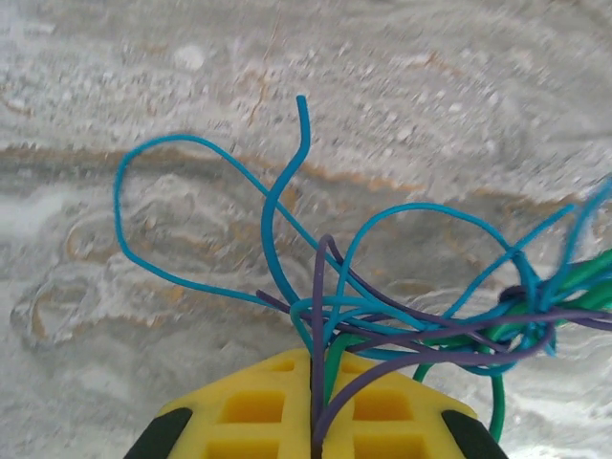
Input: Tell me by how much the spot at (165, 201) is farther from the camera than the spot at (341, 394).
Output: Roughly 0.064 m
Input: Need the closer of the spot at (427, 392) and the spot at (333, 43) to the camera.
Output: The spot at (427, 392)
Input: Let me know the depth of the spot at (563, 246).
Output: Roughly 0.135 m
